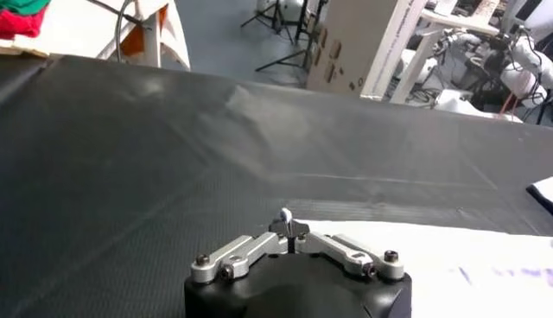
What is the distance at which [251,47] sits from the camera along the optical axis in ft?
8.690

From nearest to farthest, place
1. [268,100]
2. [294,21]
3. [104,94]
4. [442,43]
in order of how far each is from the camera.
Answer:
[104,94]
[268,100]
[442,43]
[294,21]

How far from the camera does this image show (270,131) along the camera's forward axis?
31.6cm

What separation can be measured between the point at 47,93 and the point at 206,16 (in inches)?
123.17

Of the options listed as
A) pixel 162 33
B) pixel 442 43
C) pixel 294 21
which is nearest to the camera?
pixel 162 33

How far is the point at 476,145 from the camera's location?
38.9 centimetres

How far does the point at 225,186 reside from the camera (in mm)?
245

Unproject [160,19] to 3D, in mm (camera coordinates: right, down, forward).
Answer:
(-350, -421, 844)

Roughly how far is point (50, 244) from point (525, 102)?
2.402 metres

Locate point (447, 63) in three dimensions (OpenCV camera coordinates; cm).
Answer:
(208.4, -118.0, 344.7)

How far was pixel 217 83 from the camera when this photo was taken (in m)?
0.368

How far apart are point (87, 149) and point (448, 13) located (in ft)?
4.507

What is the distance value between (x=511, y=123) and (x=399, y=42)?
735 mm

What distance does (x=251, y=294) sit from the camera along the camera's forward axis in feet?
0.459

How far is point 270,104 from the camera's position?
0.357 meters

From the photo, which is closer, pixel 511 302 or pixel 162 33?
pixel 511 302

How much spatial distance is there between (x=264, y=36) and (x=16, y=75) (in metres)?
2.879

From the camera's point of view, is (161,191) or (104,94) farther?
(104,94)

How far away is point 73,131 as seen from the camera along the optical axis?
0.842ft

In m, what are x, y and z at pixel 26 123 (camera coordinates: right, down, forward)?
(-0.226, -0.033, 0.253)

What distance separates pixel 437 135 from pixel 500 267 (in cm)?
19.4

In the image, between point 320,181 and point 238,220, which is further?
point 320,181

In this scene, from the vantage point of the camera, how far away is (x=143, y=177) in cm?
23.5
